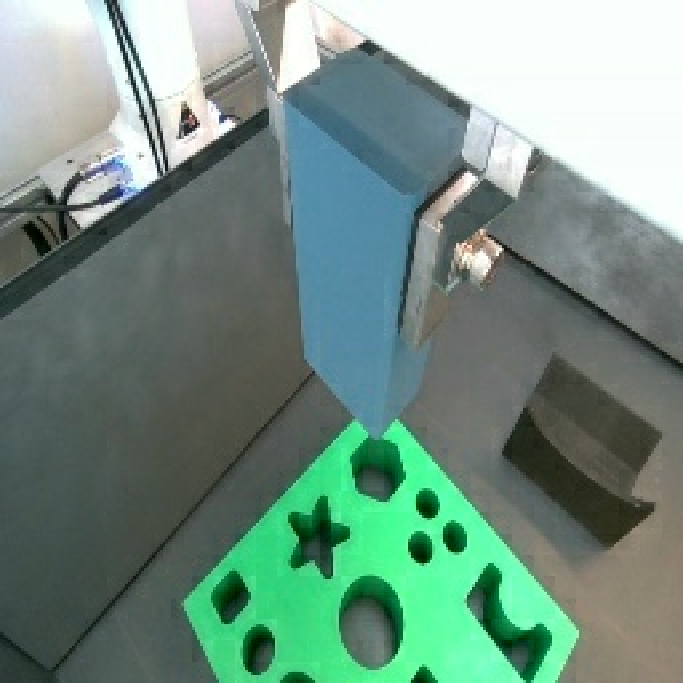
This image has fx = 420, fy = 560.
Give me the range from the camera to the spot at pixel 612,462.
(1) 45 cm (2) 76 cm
(1) 45 cm
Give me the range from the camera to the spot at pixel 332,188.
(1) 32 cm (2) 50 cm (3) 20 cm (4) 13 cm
(4) 13 cm
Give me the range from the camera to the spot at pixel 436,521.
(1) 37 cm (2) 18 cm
(1) 37 cm
